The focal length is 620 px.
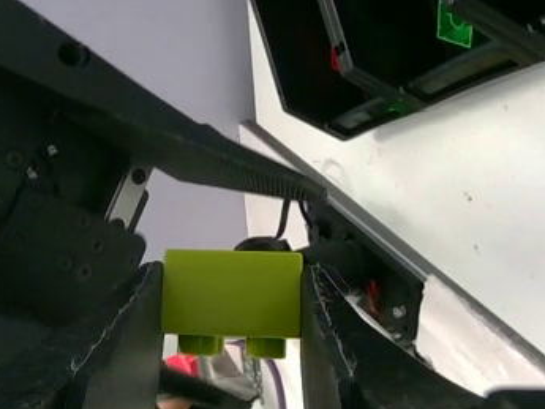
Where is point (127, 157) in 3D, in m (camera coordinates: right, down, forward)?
(-0.052, -0.017, 0.220)

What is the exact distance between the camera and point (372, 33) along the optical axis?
422mm

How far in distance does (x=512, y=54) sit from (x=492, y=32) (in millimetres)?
22

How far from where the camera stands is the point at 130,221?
0.227 m

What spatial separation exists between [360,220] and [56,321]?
17.81 inches

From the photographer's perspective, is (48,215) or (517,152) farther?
(517,152)

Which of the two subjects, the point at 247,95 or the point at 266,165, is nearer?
the point at 266,165

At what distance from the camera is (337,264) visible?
2.003 ft

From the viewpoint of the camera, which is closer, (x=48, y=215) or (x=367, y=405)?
(x=367, y=405)

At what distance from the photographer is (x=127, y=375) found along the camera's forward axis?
0.335 feet

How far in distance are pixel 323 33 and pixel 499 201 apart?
0.698ft

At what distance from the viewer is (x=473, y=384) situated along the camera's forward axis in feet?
1.719

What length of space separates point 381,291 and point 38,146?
1.528 feet

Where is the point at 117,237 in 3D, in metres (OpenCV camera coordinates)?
(-0.054, 0.011, 0.213)

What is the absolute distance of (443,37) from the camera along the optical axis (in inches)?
15.95

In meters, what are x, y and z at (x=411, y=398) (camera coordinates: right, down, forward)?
(0.016, 0.022, 0.071)

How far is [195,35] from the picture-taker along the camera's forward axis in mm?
765

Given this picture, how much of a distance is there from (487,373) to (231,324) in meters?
0.423

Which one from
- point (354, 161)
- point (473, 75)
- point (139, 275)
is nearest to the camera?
point (139, 275)

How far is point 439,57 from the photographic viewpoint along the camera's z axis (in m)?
0.436

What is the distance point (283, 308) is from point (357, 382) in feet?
0.206

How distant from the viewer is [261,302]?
5.49 inches

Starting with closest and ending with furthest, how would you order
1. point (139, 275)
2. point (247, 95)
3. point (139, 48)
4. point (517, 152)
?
1. point (139, 275)
2. point (517, 152)
3. point (139, 48)
4. point (247, 95)
